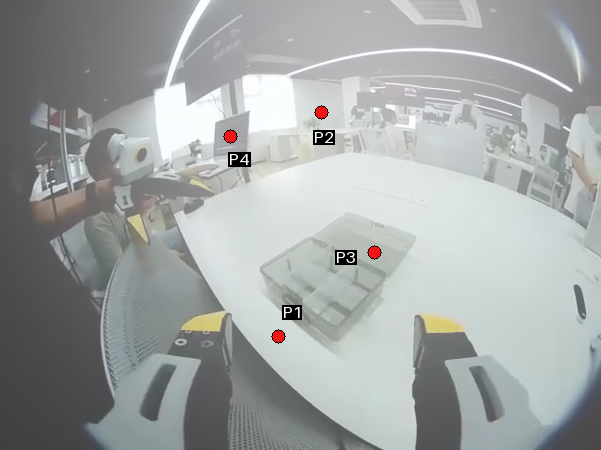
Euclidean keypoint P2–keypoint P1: 642 cm.
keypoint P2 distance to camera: 541 cm.
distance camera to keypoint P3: 33 cm.
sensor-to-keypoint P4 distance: 92 cm.
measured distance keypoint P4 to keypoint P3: 97 cm.
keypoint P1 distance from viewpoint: 24 cm.
